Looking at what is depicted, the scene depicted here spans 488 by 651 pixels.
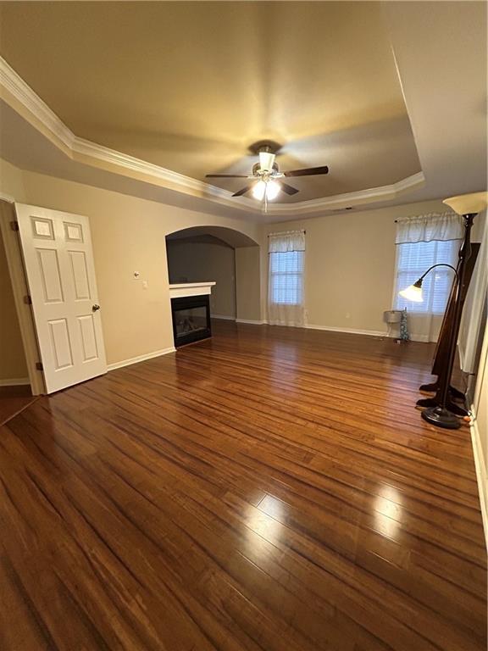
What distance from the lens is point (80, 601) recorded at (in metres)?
1.14

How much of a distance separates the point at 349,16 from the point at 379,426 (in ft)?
9.20

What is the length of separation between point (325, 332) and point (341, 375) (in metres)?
2.59

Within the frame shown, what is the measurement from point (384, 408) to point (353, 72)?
2.79 m

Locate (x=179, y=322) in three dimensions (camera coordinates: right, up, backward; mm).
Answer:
(-1249, 57, -5172)

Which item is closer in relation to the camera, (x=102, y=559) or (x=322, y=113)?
(x=102, y=559)

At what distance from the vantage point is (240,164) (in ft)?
11.3

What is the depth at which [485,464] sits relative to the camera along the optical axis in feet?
5.58

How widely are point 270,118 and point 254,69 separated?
23.8 inches

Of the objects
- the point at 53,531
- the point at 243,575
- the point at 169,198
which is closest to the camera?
the point at 243,575

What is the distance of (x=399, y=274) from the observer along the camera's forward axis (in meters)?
5.13

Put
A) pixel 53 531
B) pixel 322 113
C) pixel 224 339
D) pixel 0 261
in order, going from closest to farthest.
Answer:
pixel 53 531, pixel 322 113, pixel 0 261, pixel 224 339

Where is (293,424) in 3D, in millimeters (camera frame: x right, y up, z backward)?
(446, -888, -2416)

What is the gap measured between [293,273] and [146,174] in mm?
3908

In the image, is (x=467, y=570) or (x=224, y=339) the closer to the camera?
(x=467, y=570)

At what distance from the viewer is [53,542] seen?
1398 mm

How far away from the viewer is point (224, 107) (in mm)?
2277

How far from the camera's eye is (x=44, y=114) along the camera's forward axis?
2.24 meters

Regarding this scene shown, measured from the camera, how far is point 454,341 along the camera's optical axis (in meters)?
2.37

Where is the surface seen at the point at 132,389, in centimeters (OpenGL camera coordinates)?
(-134, -77, -322)

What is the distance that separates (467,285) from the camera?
90.6 inches

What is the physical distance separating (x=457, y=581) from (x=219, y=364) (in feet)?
10.6

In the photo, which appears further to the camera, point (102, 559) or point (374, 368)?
point (374, 368)
